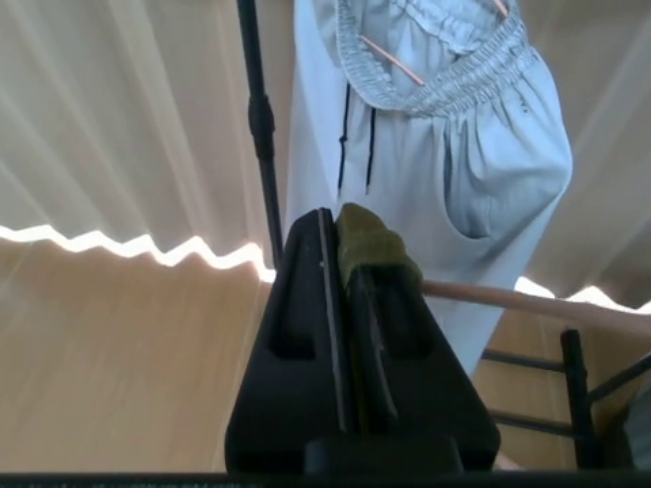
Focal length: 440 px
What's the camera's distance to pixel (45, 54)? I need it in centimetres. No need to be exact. 81 centimetres.
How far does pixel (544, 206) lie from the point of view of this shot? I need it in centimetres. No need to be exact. 37 centimetres.
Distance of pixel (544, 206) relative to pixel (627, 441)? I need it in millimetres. 830 millimetres.
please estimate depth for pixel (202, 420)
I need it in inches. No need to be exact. 43 inches.
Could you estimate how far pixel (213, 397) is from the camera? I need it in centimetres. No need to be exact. 113 centimetres.
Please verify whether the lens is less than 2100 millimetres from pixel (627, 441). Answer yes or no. Yes.
